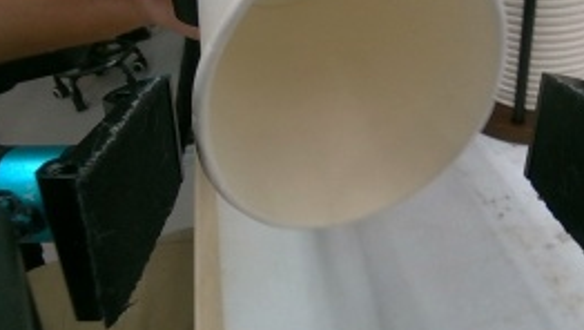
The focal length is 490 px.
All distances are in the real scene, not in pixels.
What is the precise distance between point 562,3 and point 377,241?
159mm

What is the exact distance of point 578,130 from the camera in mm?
90

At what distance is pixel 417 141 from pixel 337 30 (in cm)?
4.7

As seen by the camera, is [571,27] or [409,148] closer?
[409,148]

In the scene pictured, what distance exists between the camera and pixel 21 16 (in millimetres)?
329

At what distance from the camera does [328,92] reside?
0.507 feet

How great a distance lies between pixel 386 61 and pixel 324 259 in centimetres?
12.5

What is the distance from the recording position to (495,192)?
25.4 centimetres

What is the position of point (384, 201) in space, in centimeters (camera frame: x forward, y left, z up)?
(13.9, -2.7, -1.0)

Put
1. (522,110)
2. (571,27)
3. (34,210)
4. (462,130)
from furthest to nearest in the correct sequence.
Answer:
(522,110) > (571,27) > (462,130) > (34,210)

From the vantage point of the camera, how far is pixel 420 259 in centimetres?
23.0

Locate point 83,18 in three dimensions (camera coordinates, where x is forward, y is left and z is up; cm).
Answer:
(32.5, 13.9, 9.8)

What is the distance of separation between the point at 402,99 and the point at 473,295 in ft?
0.360

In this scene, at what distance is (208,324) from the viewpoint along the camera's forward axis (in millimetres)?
229

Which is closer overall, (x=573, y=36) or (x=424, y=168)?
(x=424, y=168)

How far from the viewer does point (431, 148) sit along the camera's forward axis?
0.137 meters

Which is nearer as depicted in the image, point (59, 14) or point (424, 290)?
point (424, 290)

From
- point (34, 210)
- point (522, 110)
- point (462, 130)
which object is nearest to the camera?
point (34, 210)

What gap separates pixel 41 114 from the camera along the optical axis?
78.14 inches

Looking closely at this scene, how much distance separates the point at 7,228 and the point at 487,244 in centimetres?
21.1

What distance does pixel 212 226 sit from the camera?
0.281 metres

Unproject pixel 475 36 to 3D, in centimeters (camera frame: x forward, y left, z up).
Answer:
(11.9, -4.7, 3.3)
